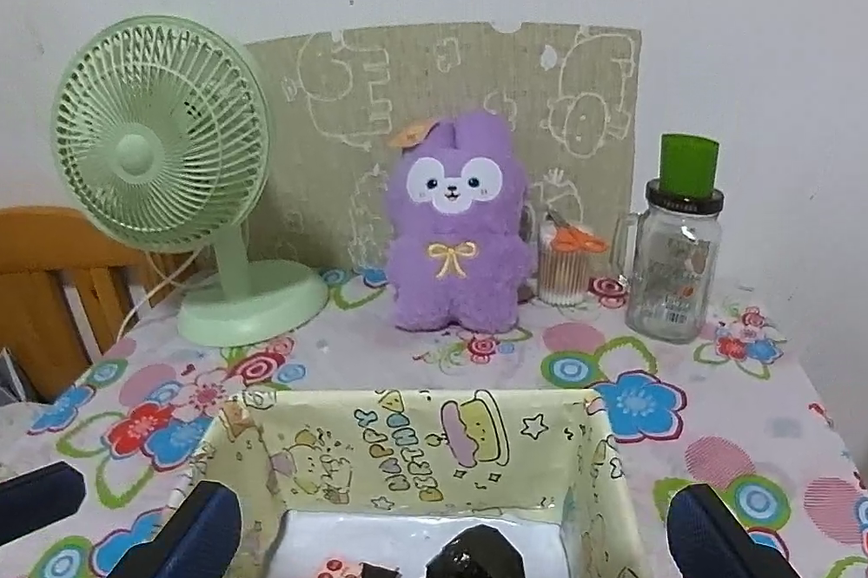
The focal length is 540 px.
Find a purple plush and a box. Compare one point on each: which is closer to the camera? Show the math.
Purple plush: at (459, 258), depth: about 48.2 cm
Box: at (517, 454), depth: about 27.6 cm
Compare the depths: 27.6 < 48.2
Answer: box
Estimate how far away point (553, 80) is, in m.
0.508
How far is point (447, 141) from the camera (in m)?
0.515
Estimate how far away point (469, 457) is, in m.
0.278
